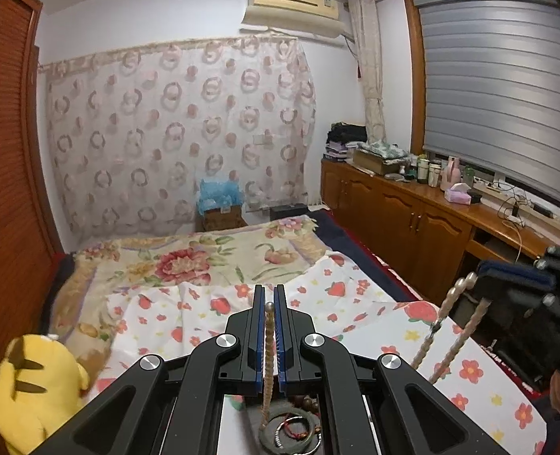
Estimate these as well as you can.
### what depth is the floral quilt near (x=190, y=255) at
Around 114.2cm.

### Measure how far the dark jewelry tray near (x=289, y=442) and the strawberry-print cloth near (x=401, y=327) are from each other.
Around 29.4cm.

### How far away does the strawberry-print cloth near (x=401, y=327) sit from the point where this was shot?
Around 40.2cm.

